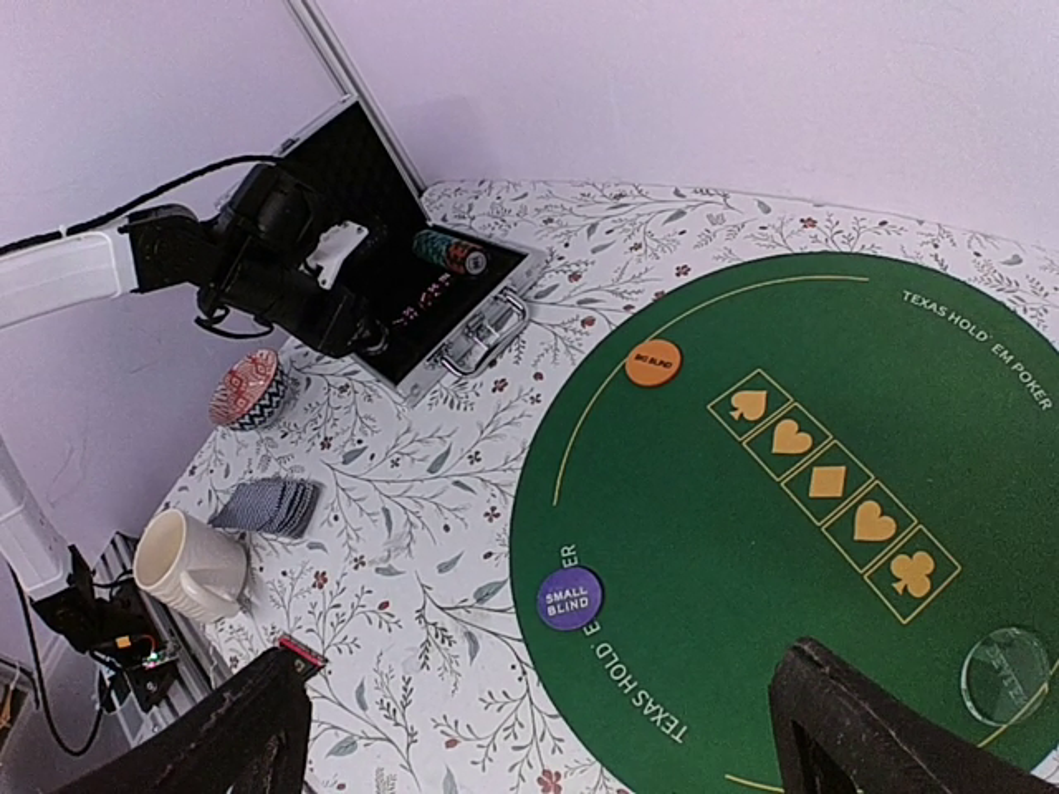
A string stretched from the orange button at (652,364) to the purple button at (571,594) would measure 21 cm.
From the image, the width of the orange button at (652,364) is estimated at 5 cm.
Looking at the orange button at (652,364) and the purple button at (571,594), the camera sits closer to the purple button.
